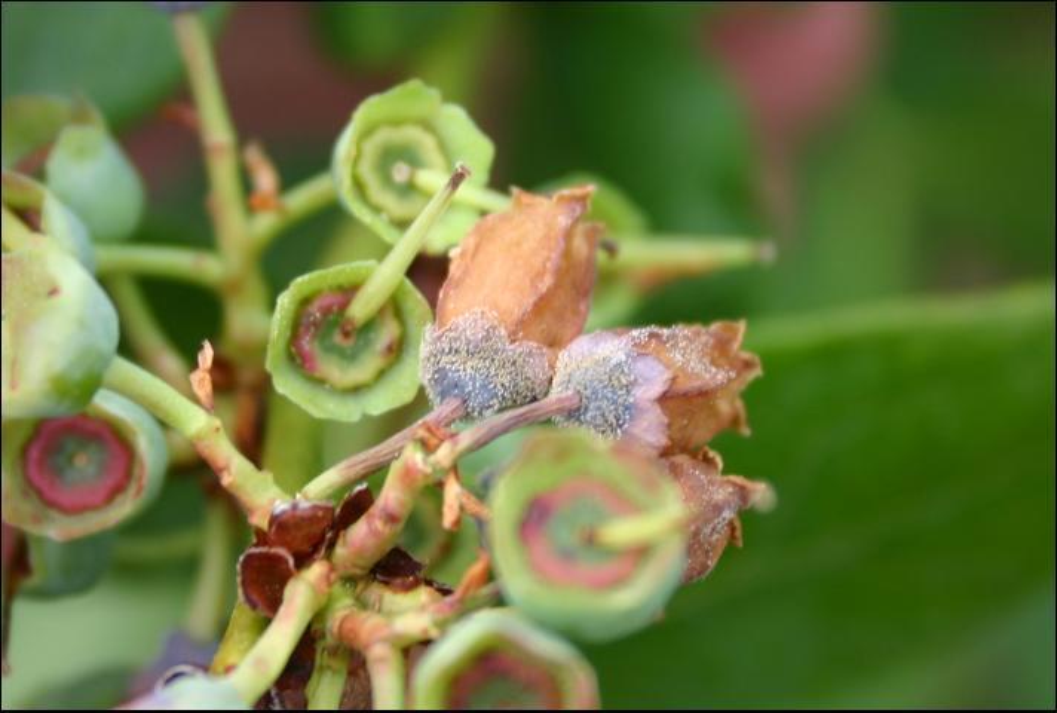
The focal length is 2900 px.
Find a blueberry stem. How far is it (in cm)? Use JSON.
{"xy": [226, 198], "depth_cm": 12.2}
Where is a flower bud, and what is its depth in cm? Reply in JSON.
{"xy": [511, 303], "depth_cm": 10.2}
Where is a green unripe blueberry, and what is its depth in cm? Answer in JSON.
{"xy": [566, 526], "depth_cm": 8.8}
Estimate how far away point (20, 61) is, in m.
0.14
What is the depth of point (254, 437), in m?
0.13
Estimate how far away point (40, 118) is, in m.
0.13
